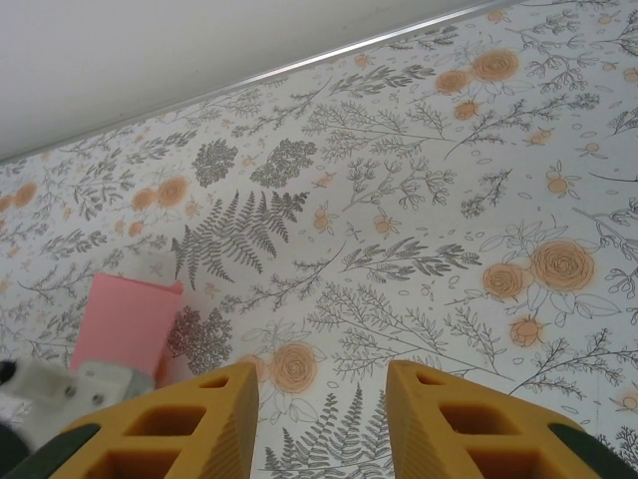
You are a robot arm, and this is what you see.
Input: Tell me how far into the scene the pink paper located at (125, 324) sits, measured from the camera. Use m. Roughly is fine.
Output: around 0.34 m
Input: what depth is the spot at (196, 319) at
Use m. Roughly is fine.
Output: around 0.37 m
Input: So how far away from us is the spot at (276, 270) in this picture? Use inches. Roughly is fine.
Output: around 14 in
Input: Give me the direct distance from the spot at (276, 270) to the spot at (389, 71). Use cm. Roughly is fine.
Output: around 24 cm
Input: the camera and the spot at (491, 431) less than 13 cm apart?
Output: yep
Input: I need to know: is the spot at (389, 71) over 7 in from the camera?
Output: yep
